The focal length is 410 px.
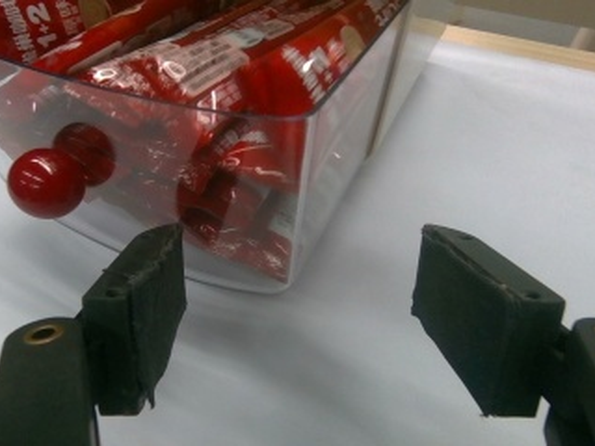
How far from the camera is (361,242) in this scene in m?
0.168

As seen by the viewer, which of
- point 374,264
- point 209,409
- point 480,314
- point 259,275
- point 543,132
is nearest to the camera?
point 480,314

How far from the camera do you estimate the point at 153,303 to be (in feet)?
0.243

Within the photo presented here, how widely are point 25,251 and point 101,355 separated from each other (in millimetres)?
113

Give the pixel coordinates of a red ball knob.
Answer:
(45, 183)

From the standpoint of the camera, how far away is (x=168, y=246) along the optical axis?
8.3 centimetres

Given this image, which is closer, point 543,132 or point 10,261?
point 10,261

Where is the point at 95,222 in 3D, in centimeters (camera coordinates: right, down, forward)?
(-7.6, 0.0, 14.5)

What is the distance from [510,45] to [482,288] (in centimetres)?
31.0

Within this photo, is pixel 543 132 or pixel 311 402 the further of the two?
pixel 543 132

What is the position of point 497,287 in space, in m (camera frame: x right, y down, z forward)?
(0.034, 0.011, 0.072)

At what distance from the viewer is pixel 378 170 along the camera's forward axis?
0.200 metres

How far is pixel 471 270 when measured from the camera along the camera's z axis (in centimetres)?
7.9

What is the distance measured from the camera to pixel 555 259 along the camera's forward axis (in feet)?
0.558

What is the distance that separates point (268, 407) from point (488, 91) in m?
0.234

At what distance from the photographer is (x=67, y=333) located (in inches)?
2.41

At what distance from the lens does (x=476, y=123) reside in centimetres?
23.5

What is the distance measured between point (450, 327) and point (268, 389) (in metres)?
0.063
